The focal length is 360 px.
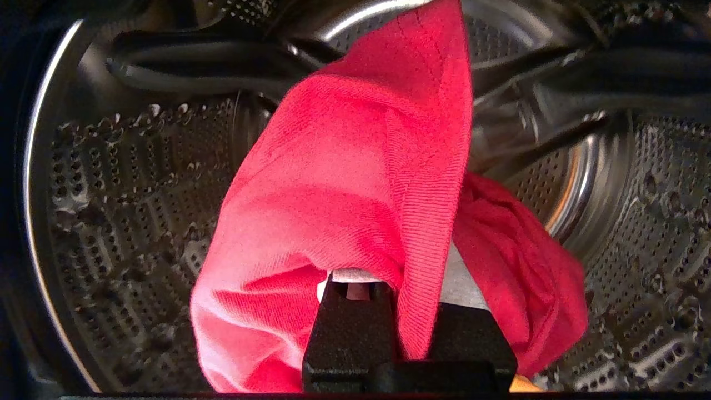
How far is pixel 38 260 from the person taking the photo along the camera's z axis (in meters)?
0.234

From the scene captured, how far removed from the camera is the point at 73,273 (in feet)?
0.834

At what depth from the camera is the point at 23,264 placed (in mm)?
226

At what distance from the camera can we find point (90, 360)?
0.258 meters

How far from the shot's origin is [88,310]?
0.264 metres

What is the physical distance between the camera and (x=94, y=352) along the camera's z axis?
262 mm

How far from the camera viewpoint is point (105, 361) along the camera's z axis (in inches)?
10.50

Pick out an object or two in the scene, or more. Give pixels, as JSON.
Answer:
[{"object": "bright pink-red garment", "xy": [355, 184]}]
